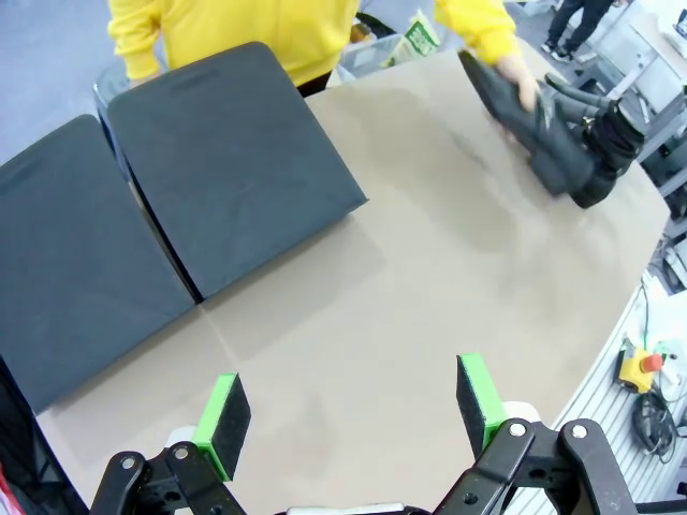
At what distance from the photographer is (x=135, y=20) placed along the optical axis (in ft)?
1.578

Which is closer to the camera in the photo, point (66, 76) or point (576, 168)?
point (576, 168)

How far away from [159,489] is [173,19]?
652 millimetres

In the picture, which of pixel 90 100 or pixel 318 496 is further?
pixel 90 100

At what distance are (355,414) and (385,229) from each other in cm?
23.7

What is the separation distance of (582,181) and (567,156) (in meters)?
0.057

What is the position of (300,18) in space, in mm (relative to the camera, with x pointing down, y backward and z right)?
(-388, -532, -74)

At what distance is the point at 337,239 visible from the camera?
0.486 meters

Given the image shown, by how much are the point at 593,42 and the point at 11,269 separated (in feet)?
14.142

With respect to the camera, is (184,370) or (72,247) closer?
(72,247)

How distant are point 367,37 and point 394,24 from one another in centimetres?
48.5

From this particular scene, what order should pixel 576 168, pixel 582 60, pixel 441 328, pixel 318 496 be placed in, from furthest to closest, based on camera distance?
pixel 582 60, pixel 576 168, pixel 441 328, pixel 318 496

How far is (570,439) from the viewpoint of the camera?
0.083 m

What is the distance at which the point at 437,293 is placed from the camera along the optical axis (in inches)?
19.26

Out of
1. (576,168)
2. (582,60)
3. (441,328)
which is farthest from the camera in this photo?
(582,60)

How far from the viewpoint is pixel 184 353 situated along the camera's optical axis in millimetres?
394

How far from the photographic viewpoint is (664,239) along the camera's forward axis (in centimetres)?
205.3

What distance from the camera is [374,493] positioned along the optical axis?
381mm

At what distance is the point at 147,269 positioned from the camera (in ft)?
1.134

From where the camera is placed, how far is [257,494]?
35.6cm

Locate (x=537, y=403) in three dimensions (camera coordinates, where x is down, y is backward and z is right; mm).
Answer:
(189, -461, 257)

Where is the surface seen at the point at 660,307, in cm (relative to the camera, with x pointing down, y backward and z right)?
(10.0, -68.6, 72.1)

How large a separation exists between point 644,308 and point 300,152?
846mm
